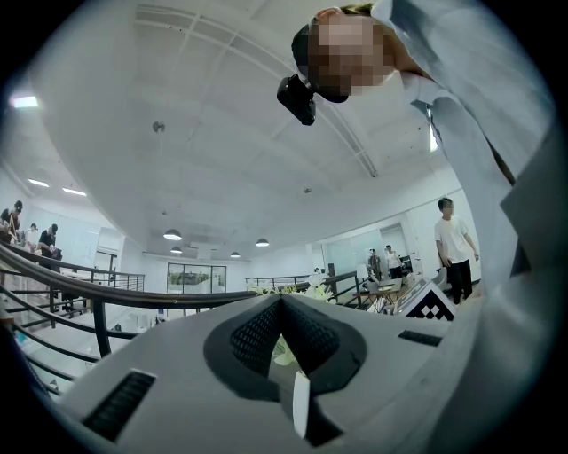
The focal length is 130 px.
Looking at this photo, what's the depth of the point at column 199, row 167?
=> 276 cm
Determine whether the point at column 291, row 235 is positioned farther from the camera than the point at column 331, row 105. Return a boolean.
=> true
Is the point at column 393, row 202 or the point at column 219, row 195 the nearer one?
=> the point at column 393, row 202
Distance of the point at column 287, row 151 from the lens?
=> 274 cm
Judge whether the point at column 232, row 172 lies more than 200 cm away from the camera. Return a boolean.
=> true
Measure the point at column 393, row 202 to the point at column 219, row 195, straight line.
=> 501 cm
